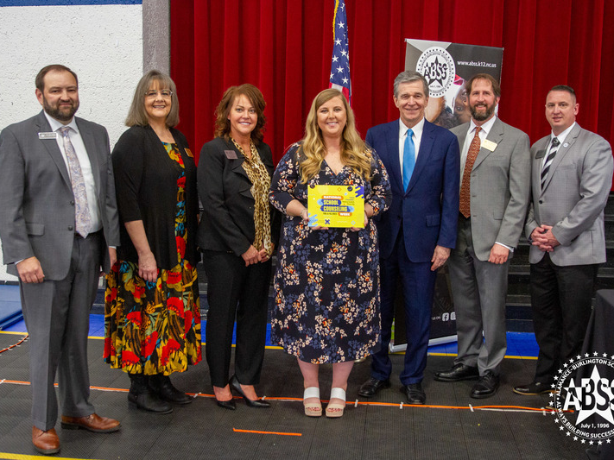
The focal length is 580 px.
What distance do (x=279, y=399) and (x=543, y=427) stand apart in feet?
4.47

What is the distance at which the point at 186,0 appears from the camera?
17.9 ft

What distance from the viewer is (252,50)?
5437 mm

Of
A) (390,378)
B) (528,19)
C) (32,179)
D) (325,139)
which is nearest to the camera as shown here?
(32,179)

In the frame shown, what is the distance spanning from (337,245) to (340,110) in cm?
66

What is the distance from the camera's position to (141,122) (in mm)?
2846

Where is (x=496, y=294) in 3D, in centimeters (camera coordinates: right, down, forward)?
(106, 36, 324)

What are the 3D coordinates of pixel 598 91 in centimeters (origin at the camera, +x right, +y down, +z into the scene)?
(263, -124, 518)

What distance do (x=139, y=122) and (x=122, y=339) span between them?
1.08 meters

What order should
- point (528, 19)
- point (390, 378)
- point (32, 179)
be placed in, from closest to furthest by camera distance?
point (32, 179) < point (390, 378) < point (528, 19)

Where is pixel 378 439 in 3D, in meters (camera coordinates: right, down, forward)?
(0.34, 0.99, 2.72)

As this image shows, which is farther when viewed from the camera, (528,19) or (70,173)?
(528,19)

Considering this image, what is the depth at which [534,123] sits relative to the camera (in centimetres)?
536

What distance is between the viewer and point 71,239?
2.53 meters

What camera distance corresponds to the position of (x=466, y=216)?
325 cm

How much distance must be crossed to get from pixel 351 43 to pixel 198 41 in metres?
1.43

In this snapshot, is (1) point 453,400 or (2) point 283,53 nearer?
(1) point 453,400

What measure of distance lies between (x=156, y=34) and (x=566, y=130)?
12.4 feet

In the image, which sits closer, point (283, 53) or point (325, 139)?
point (325, 139)

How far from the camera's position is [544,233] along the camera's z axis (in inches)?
121

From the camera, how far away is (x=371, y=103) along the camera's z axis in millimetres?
5418

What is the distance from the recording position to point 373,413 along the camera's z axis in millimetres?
2997

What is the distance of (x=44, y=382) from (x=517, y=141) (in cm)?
265
